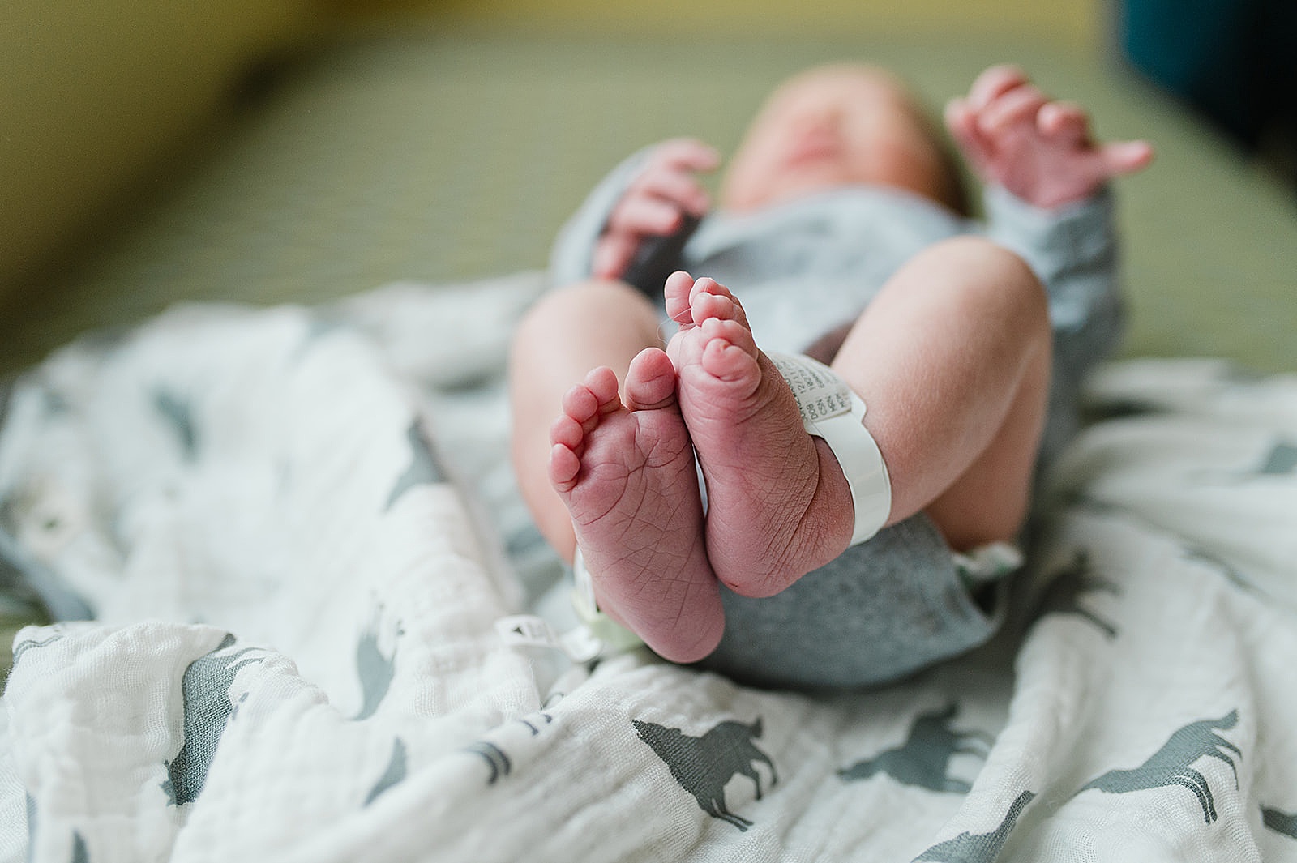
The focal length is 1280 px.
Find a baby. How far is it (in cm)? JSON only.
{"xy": [885, 339], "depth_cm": 35.2}
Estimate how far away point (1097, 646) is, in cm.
38.4
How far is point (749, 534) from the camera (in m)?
0.31
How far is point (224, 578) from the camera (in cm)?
42.8
